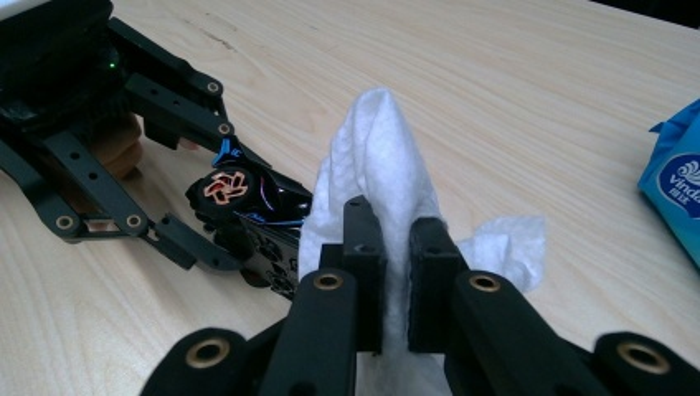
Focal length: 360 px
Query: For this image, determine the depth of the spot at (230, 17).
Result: Approximately 382 mm.
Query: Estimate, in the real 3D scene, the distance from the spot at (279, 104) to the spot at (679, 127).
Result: 248 mm
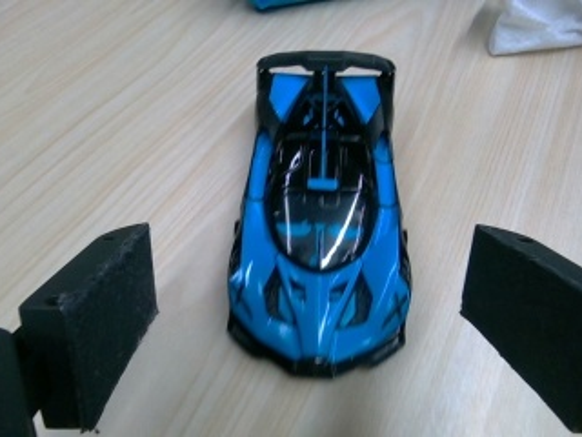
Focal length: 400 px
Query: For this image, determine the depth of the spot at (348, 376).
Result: Approximately 146 mm.
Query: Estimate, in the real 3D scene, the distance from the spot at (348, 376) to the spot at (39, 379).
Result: 109 mm
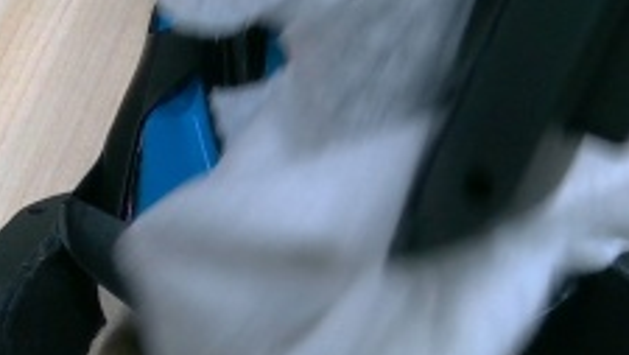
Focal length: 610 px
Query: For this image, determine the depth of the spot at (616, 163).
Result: Approximately 68 mm.
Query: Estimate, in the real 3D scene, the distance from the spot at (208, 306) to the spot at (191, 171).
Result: 27 mm
